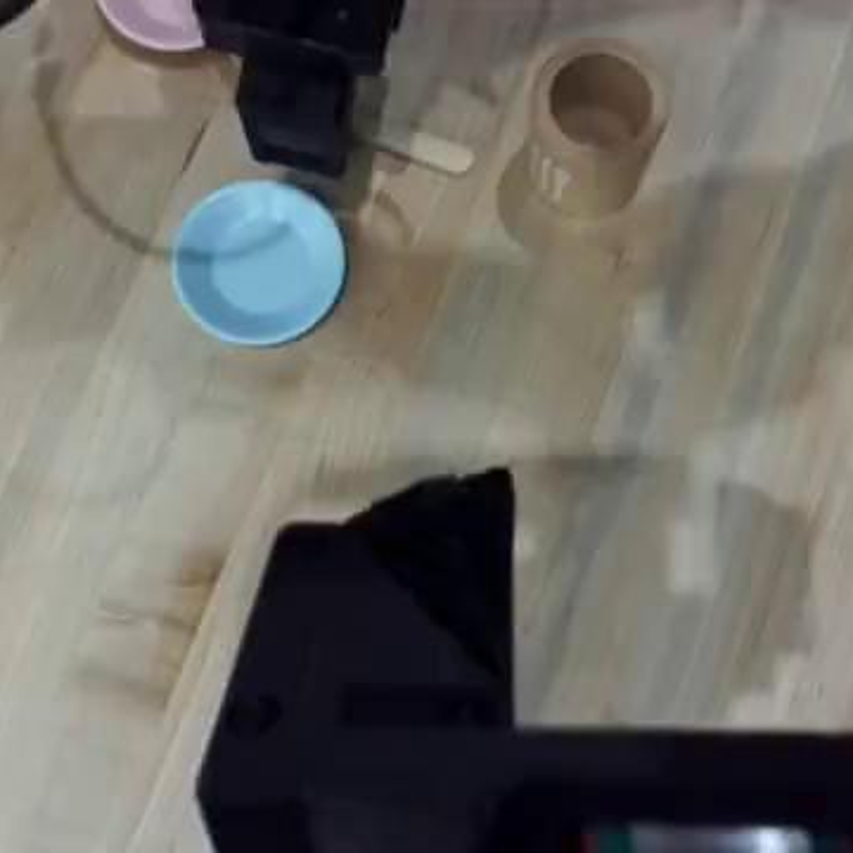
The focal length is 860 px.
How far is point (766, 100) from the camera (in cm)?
43.0
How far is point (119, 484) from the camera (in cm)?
39.3
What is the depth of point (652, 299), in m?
0.415
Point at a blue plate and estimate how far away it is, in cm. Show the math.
Location: (257, 252)
Edges: (171, 263), (344, 263)
Size in the image = 344 - 171 = 173 px
Physical size ≈ 7.9 cm
Depth = focal length × physical size / size in the image = 860 × 7.9 / 173 = 39.3 cm
